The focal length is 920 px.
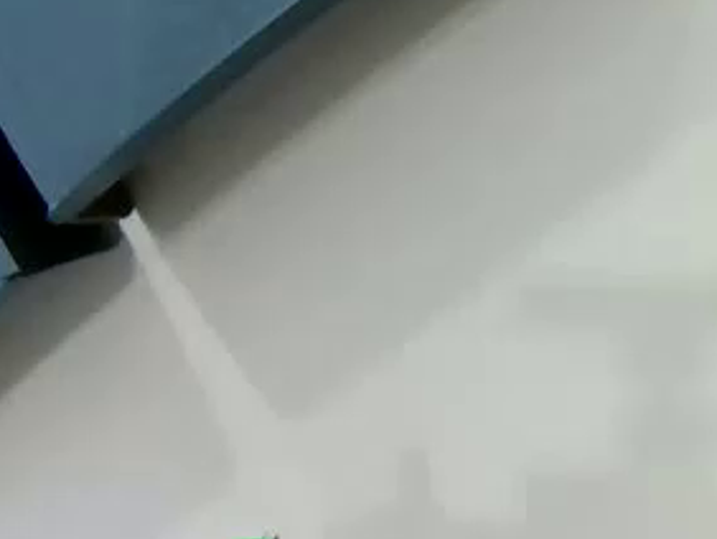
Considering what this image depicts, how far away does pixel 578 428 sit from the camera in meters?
0.237

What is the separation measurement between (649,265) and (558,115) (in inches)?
1.92

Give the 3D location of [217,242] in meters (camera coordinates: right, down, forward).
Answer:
(-0.043, -0.008, 0.279)

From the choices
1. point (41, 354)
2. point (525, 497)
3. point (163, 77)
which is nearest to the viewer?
point (163, 77)

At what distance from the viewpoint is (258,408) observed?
0.269 m

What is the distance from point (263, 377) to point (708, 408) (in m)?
0.126

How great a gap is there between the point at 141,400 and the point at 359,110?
11.1cm

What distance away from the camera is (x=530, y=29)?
9.93 inches

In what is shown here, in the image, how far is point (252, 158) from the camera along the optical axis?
0.277m

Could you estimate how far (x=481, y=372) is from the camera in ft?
0.811

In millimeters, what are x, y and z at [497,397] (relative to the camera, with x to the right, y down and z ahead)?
(37, 35, 245)

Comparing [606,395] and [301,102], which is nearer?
[606,395]

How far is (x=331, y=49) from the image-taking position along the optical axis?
0.272m

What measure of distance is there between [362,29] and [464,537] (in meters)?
0.150

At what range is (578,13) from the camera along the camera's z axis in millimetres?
248

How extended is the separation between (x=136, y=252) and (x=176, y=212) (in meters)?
0.019

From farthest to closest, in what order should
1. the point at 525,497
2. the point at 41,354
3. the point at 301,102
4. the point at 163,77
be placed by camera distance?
the point at 41,354 > the point at 301,102 > the point at 525,497 > the point at 163,77

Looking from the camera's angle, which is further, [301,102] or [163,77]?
[301,102]

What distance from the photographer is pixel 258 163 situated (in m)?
0.276

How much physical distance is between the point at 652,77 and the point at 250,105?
12.0 centimetres

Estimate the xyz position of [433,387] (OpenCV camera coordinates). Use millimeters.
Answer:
(20, 32, 252)

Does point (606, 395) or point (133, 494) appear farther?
point (133, 494)

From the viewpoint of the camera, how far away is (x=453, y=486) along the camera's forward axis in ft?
0.810
